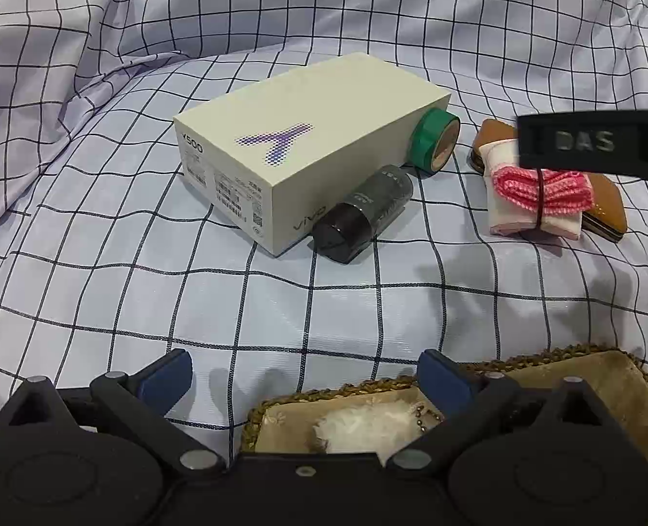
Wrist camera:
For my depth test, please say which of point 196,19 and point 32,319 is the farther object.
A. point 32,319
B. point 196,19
B
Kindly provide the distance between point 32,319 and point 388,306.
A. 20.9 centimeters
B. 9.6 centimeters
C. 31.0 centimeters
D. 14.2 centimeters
A
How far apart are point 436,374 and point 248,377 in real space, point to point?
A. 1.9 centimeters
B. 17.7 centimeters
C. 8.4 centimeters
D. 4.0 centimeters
C
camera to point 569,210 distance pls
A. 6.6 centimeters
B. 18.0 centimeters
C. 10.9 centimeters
B
